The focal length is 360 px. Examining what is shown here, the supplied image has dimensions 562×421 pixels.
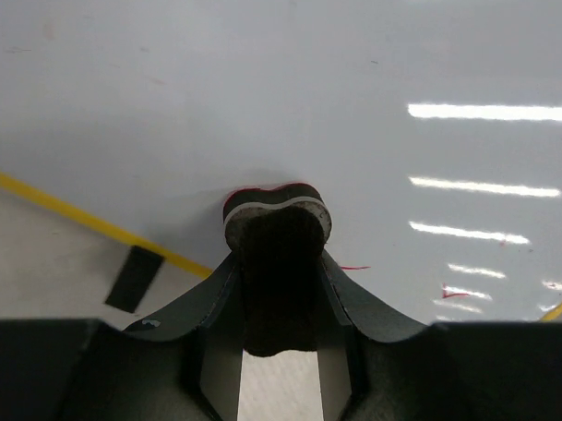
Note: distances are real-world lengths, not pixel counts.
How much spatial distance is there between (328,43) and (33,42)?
88 mm

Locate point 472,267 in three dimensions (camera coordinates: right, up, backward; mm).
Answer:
(90, -27, -168)

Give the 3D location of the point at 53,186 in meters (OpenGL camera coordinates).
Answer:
(-0.080, 0.008, -0.128)

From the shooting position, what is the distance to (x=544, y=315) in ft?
0.620

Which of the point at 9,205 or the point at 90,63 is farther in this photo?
the point at 9,205

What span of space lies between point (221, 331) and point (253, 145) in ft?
0.227

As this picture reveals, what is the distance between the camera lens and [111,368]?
3.9cm

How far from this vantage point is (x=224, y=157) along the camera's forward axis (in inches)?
5.11

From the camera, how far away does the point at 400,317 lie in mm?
81

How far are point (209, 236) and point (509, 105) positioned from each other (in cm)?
12.4

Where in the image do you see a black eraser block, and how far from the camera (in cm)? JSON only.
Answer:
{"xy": [277, 250], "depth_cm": 13.1}

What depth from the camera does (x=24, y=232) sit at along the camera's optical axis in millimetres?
146

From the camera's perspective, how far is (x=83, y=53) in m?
0.109

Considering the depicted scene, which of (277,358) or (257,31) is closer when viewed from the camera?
(257,31)

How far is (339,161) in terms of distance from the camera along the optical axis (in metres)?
0.136

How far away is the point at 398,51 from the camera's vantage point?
119 millimetres

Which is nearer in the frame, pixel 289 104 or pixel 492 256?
pixel 289 104

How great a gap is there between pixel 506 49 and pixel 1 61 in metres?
0.160
